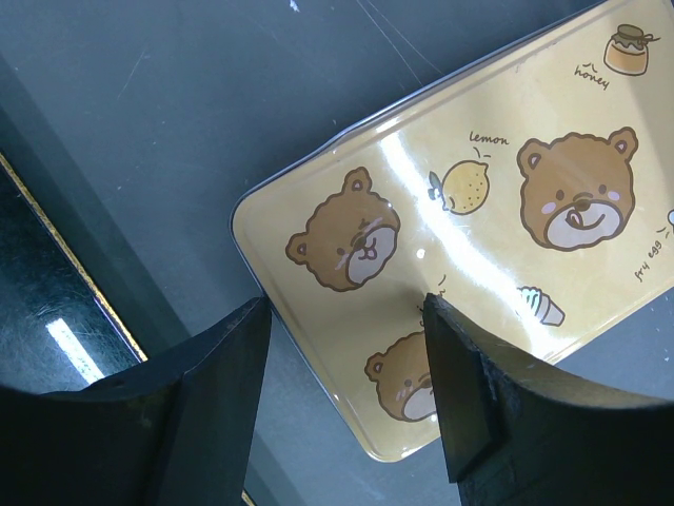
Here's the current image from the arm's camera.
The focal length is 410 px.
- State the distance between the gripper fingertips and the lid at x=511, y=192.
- approx. 7.4 cm
